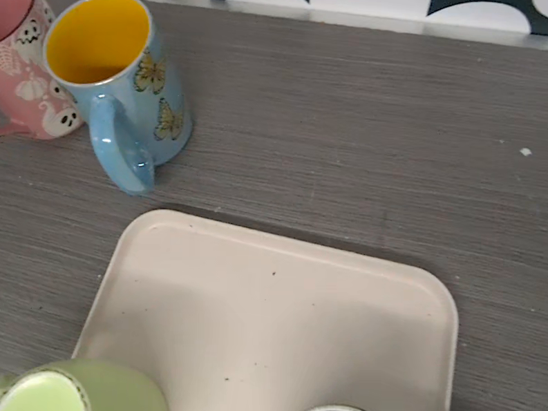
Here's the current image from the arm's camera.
Input: Would cropping away the right half of the photo leave the handle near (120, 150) in it?
Output: yes
Input: Would taping a card over the left half of the image leave the handle mostly uncovered?
Output: no
